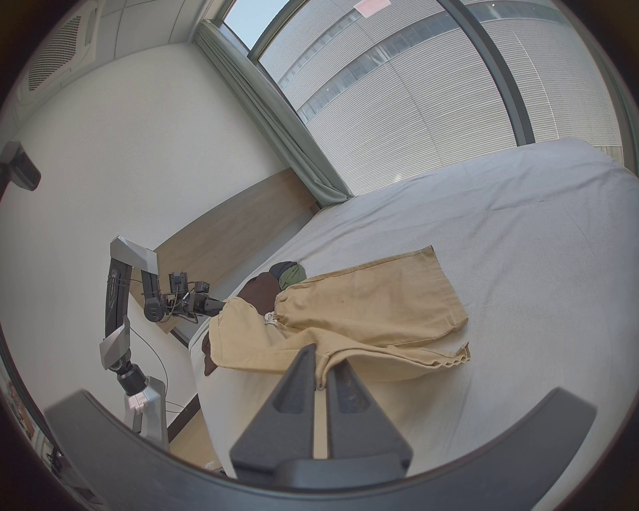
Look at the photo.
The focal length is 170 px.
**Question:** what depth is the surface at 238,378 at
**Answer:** 36.3 cm.

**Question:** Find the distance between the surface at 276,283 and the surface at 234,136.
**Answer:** 124.9 cm.

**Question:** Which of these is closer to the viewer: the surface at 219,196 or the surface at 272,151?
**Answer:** The surface at 219,196.

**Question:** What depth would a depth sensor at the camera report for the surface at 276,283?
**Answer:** 64.4 cm.

